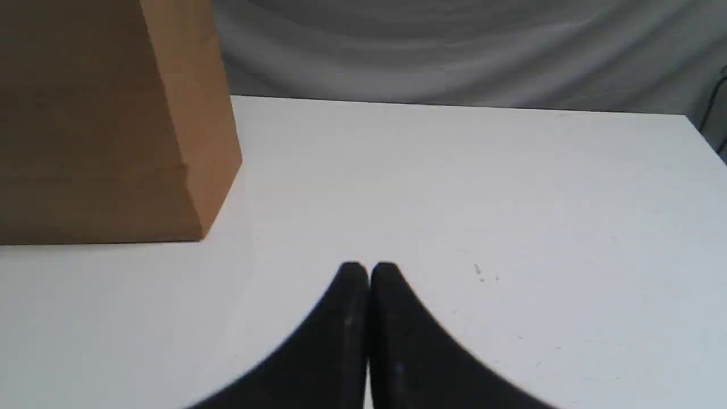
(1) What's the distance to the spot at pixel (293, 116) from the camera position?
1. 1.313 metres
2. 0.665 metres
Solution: 2.
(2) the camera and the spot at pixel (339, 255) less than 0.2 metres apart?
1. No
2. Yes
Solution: 1.
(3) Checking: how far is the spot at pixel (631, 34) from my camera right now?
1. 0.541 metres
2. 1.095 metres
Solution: 2.
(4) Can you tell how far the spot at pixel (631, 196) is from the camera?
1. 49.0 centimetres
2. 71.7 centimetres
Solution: 1.
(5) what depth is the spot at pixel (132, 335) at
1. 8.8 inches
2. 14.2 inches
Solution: 2.
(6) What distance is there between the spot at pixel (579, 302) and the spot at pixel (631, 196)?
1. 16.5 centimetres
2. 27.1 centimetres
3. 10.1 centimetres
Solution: 1.
